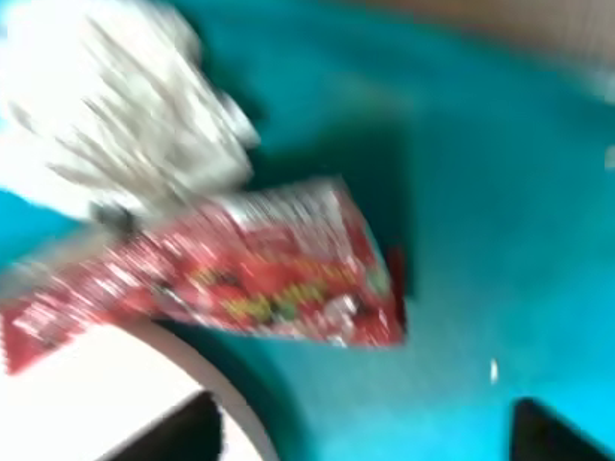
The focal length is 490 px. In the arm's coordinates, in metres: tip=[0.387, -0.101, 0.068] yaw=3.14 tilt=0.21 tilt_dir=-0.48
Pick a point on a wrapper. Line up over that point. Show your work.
Wrapper: pixel (257, 264)
Going straight down, the gripper lands at: (398, 295)
Gap right in the picture ~ -0.041 m
Gap up in the picture ~ 0.010 m
Picture right, in the arm's axes = (cos(yaw), sin(yaw)) = (cos(3.14), sin(3.14)) = (-1.000, 0.002)
Picture up, in the arm's axes = (-sin(yaw), cos(yaw)) = (-0.002, -1.000)
Move = gap right * picture right + gap up * picture up = -0.041 * (-1.000, 0.002) + 0.010 * (-0.002, -1.000) = (0.041, -0.010) m
Target = tip + move = (0.387, -0.101) + (0.041, -0.010) = (0.428, -0.111) m
Length of the move = sqrt(0.041**2 + (-0.010)**2) = 0.042 m
Lined up before the move (within 0.02 m)? 0.042 >= 0.02, so no
